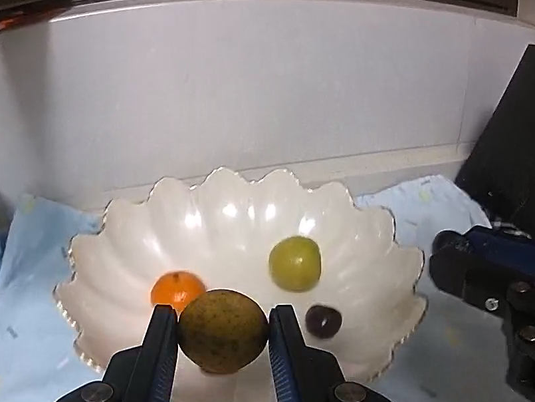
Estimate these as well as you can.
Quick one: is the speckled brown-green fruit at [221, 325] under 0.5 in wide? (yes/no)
No
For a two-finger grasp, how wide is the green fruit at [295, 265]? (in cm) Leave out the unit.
4.5
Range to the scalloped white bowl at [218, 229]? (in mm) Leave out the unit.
414
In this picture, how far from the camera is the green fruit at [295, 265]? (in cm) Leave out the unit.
33.6
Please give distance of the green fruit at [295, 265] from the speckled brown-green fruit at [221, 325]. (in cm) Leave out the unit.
23.3
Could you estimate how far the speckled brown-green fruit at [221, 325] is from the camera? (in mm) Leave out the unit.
112
